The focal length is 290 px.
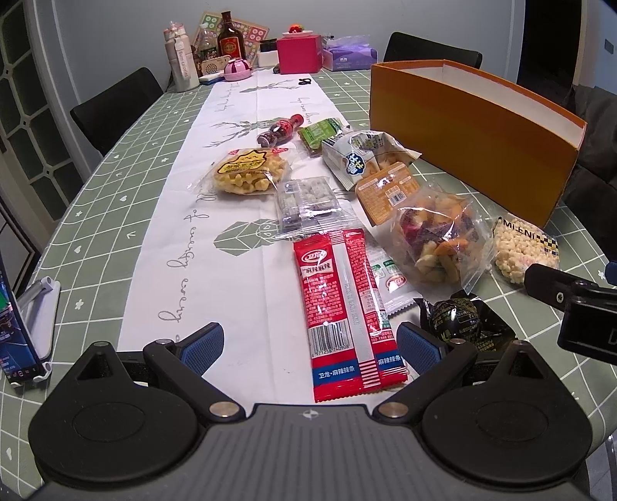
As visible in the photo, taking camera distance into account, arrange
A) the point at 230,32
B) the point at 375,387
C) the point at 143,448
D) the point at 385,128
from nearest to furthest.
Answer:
the point at 143,448 → the point at 375,387 → the point at 385,128 → the point at 230,32

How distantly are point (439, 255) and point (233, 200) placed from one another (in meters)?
0.235

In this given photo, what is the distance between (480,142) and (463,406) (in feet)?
1.056

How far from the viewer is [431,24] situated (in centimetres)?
84.9

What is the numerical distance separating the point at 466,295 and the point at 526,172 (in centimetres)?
17.9

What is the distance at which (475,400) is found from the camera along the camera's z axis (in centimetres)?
5.6

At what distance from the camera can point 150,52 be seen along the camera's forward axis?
78.8 centimetres

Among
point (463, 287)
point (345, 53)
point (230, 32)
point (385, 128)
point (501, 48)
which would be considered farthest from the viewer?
point (501, 48)

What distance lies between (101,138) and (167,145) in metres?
0.333

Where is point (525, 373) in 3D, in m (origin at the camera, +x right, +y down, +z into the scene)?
(0.073, 0.039, 0.071)

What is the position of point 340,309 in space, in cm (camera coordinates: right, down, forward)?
(2.2, 3.7, 20.5)

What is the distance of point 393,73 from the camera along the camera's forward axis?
317 millimetres

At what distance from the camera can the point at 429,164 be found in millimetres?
358

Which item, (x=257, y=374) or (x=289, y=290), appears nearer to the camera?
(x=257, y=374)

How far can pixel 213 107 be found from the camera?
59.5cm

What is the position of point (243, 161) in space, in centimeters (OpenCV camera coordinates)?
(-8.0, -11.6, 32.9)

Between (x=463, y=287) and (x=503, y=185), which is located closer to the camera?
(x=463, y=287)

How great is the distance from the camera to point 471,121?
0.270 meters

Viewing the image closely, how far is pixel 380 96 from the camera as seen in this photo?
0.364 metres

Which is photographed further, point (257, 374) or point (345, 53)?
point (345, 53)

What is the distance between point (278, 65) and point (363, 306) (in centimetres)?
88.1

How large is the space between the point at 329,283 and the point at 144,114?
79.9 centimetres

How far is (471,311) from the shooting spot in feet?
0.591
